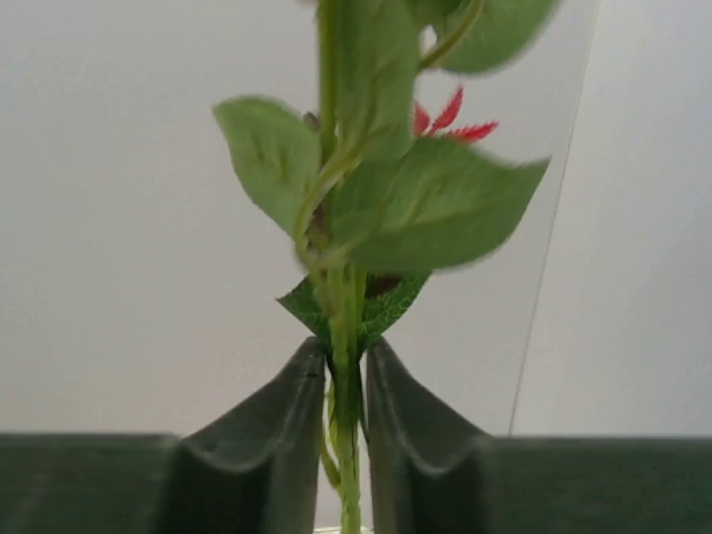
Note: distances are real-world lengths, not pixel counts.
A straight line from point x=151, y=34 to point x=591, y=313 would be 0.432 meters long.
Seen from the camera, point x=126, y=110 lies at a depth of 0.419 meters.
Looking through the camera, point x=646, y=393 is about 0.404 meters away.
